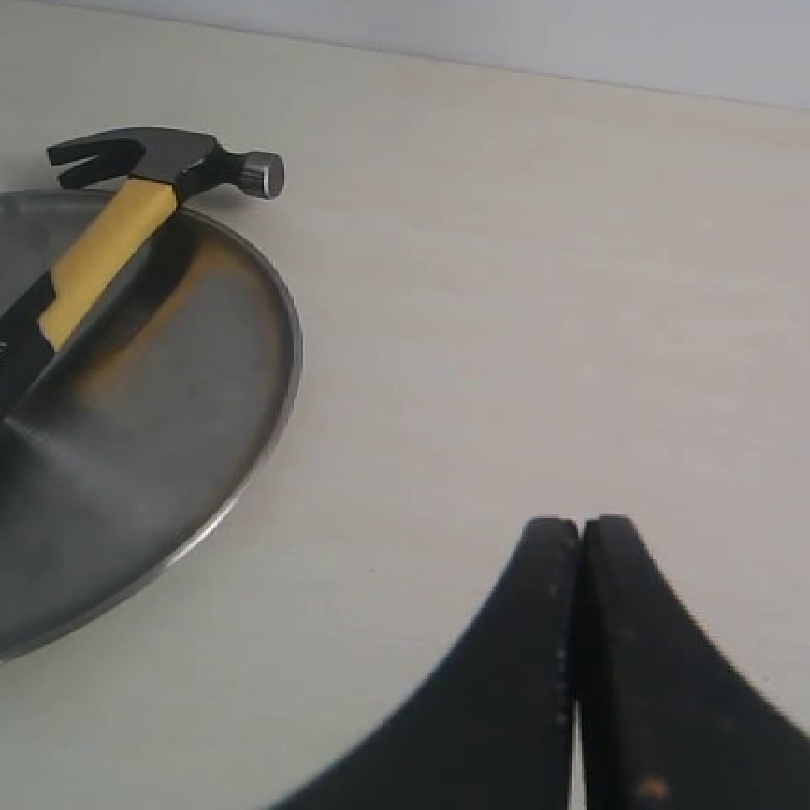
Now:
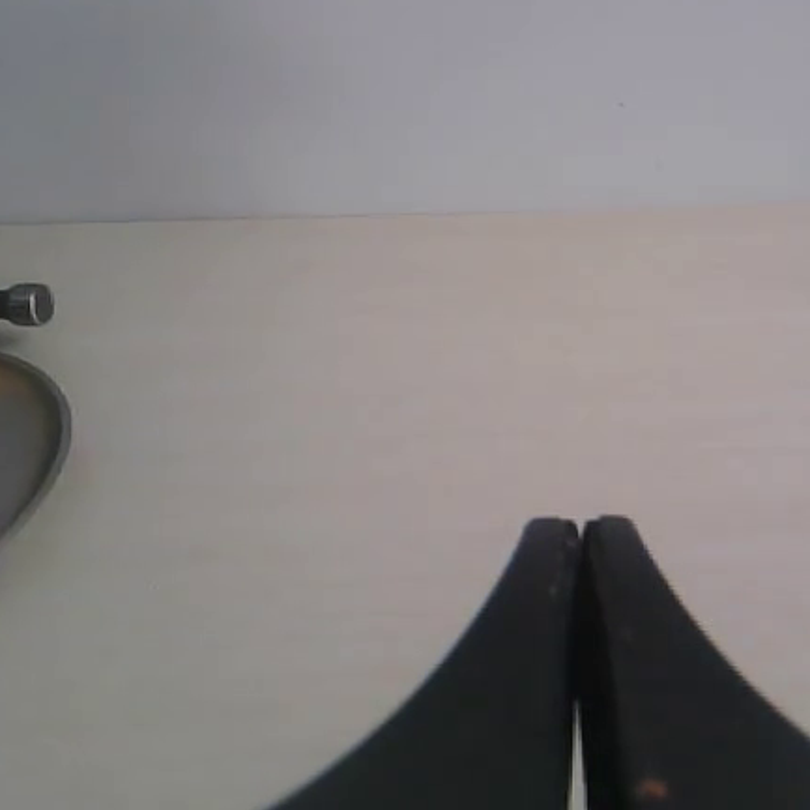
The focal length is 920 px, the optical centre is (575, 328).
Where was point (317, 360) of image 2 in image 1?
[547, 296]
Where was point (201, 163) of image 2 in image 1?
[440, 2]
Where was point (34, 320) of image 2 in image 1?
[266, 194]
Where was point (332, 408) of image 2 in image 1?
[560, 369]
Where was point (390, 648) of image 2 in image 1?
hidden
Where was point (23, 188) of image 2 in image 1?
[254, 0]
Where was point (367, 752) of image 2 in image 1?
on the gripper
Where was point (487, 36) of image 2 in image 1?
out of view
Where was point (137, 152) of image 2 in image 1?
out of view
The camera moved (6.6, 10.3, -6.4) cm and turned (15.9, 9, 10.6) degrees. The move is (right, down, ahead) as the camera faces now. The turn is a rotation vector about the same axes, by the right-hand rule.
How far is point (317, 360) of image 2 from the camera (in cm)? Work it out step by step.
Match in image 1: (547, 296)
Lens distortion: small
With the camera's turn undone = (547, 296) rotated by (-15.9, -9, -10.6) degrees = (416, 577)
Parallax in y = 577 − 360 = 217 px
Pixels from centre = 577 − 328 = 249 px
Depth = (focal length × move down − pixels from centre × move ahead) ÷ parallax = (920 × 10.3 − 249 × (-6.4)) ÷ 217 = (9476 − (-1593.6)) ÷ 217 = 11069.6 ÷ 217 = 51.0 cm
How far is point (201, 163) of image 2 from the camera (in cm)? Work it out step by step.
Match in image 1: (440, 2)
Lens distortion: small
With the camera's turn undone = (440, 2) rotated by (-15.9, -9, -10.6) degrees = (265, 305)
Parallax in y = 305 − 163 = 142 px
Pixels from centre = 305 − 328 = -23 px
Depth = (focal length × move down − pixels from centre × move ahead) ÷ parallax = (920 × 10.3 − (-23) × (-6.4)) ÷ 142 = (9476 − 147.2) ÷ 142 = 9328.8 ÷ 142 = 65.7 cm
